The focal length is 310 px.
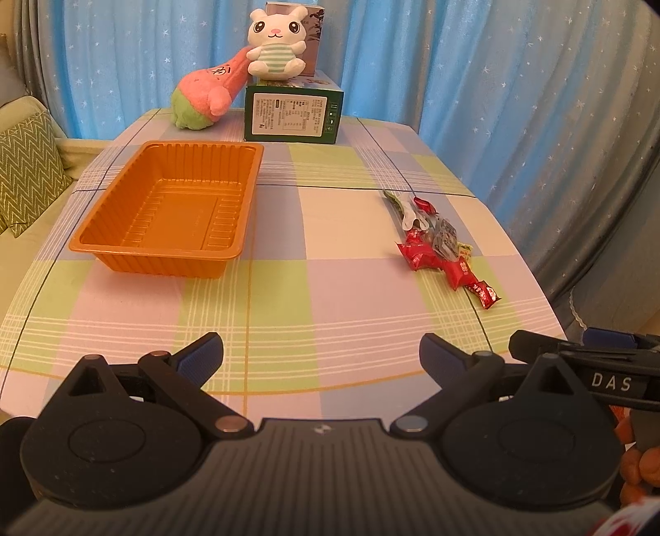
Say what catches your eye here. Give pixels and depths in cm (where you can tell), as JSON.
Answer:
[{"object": "empty orange plastic tray", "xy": [173, 210], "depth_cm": 43.2}, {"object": "green box", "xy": [293, 111], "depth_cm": 59.3}, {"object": "zigzag cushion", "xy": [24, 169]}, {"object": "white rabbit plush", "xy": [274, 45], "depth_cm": 51.8}]

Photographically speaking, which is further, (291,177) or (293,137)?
(293,137)

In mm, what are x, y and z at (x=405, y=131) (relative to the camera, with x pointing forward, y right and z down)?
(836, 246, -384)

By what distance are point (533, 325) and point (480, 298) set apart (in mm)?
107

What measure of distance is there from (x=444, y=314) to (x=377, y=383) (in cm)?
13.9

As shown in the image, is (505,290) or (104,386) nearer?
(104,386)

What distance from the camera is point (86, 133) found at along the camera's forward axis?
102.8cm

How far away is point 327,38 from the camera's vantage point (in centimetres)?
69.6

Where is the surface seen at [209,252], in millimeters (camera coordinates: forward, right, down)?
(297, -114, -9)

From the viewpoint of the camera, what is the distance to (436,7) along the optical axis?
23.08 inches

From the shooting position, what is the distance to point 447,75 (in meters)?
0.78

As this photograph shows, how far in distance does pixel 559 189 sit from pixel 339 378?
1171mm

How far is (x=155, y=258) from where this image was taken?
302 mm

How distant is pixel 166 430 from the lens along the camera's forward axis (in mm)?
53

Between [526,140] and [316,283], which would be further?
[526,140]

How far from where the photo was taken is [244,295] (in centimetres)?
34.9

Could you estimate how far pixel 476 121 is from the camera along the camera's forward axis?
0.84 m

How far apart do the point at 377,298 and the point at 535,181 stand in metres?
1.03
